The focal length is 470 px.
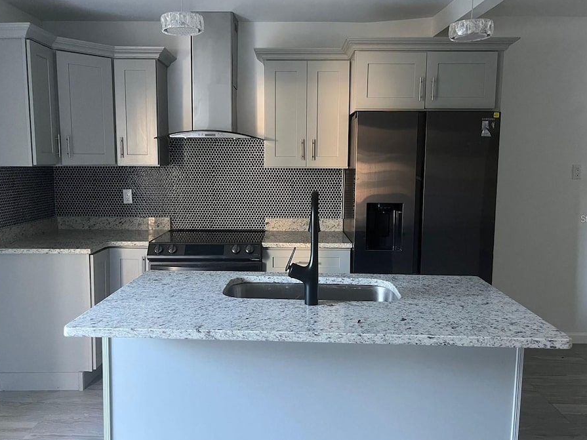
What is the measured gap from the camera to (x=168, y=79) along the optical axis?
3.76 meters

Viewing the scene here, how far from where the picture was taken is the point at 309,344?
1702 millimetres

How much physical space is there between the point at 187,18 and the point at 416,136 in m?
1.80

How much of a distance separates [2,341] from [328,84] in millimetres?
2848

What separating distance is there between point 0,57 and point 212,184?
5.49ft

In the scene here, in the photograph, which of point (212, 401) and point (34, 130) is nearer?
point (212, 401)

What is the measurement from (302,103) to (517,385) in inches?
95.9

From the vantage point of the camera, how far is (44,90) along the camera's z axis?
10.2 feet

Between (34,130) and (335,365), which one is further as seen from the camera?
(34,130)

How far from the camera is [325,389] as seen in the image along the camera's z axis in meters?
1.72

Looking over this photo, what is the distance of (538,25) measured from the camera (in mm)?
3686

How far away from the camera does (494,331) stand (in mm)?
1498

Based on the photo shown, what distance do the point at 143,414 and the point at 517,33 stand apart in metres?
3.74

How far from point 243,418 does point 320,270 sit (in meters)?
1.68

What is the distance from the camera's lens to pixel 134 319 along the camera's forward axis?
5.16ft

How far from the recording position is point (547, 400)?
3003mm

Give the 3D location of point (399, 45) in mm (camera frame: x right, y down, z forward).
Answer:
(709, -1173, 3151)

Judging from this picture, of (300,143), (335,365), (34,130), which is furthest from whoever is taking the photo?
(300,143)

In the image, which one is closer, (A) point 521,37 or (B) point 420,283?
(B) point 420,283

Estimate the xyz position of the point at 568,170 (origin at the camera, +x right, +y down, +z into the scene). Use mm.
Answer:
(2216, -396, 3804)

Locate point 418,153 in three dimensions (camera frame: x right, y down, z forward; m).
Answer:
(0.85, -0.45, 3.18)

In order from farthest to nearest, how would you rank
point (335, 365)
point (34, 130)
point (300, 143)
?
point (300, 143)
point (34, 130)
point (335, 365)

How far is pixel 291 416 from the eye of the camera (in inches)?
68.2
